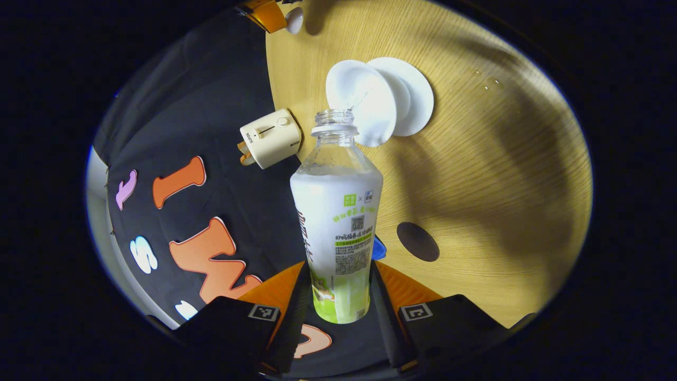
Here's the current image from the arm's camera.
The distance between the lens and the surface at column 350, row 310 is 12.4 centimeters.
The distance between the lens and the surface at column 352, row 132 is 10.5 centimeters.
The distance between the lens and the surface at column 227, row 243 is 48.1 centimeters.
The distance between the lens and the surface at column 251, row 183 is 55.9 centimeters.
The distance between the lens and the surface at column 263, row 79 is 62.2 centimeters.
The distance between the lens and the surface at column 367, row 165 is 10.0 centimeters.
